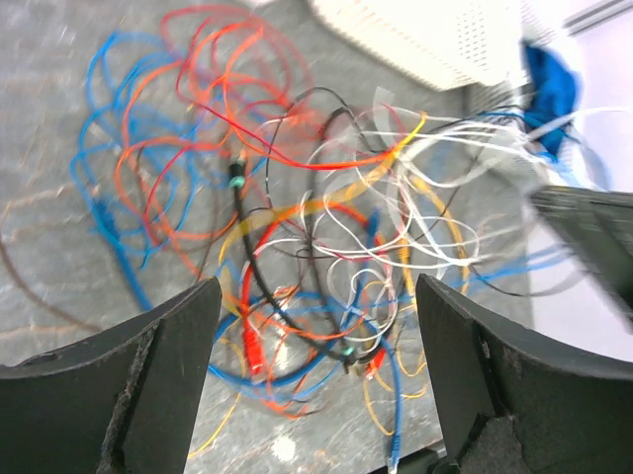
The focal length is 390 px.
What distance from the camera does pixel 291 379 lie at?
0.369 metres

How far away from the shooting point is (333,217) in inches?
17.19

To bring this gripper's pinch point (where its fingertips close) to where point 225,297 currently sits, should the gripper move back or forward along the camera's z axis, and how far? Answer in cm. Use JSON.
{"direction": "forward", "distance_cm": 19.3}

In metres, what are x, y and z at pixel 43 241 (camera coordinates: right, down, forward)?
(-0.193, 0.002, 0.265)

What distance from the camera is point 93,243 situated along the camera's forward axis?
28.4 centimetres

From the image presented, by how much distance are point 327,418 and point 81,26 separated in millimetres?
414

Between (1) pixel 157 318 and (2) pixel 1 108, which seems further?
(2) pixel 1 108

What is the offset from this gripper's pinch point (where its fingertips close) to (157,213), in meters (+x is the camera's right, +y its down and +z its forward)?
(-0.133, -0.039, 0.166)

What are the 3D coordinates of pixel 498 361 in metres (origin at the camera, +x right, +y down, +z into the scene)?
(0.037, 0.026, 0.080)

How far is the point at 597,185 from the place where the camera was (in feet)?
2.336

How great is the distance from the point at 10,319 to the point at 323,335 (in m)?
0.263

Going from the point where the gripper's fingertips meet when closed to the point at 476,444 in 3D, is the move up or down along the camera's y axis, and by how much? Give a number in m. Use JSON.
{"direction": "down", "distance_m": 0.031}

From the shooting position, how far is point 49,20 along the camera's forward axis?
0.284 m

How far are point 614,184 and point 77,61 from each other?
32.37 inches

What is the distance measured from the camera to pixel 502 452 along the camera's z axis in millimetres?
79

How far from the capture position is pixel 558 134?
65.9cm

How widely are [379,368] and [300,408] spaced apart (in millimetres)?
116

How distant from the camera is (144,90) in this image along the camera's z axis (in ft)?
1.055

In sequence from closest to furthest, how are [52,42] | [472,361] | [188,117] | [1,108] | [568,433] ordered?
[568,433] < [472,361] < [1,108] < [52,42] < [188,117]

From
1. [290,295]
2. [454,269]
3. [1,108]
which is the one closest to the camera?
[1,108]

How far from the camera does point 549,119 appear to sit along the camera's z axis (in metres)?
0.629

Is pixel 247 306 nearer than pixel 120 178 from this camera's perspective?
No

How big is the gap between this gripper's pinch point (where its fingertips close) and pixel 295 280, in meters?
0.244

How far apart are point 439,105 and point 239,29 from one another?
35.5 centimetres

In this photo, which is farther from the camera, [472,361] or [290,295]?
[290,295]

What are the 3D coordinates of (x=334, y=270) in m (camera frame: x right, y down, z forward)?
(0.014, 0.035, 0.426)

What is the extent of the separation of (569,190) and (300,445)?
1.059ft
